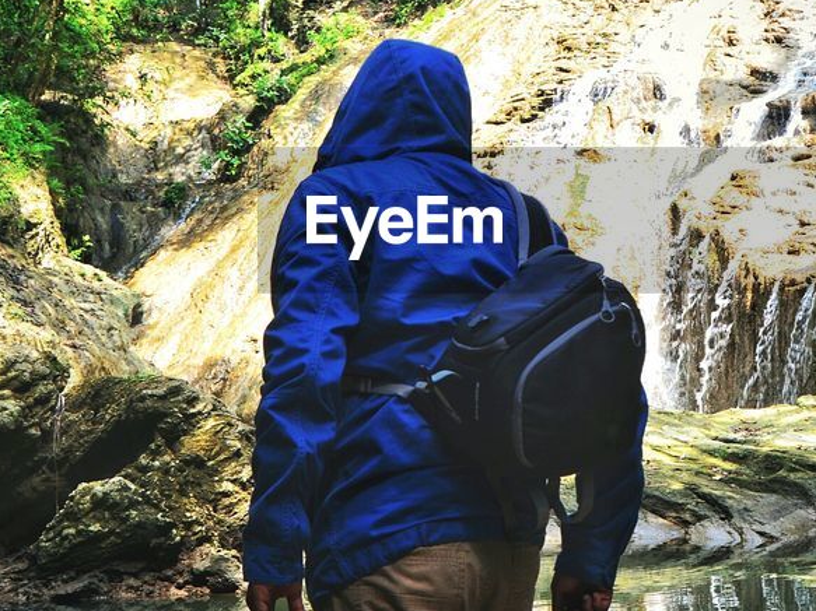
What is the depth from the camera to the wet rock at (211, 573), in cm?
722.3
